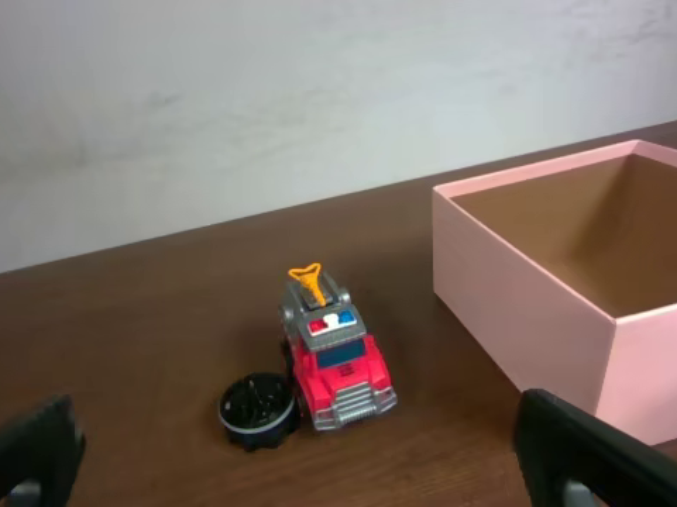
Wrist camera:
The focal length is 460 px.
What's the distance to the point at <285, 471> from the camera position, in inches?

11.0 inches.

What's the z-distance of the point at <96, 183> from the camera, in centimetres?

55.4 centimetres.

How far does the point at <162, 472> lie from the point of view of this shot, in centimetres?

28.5 centimetres.

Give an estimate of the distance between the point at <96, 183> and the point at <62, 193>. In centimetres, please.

4.4 centimetres.

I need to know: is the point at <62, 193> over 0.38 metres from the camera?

Yep.

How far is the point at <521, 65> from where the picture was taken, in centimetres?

63.5 centimetres.

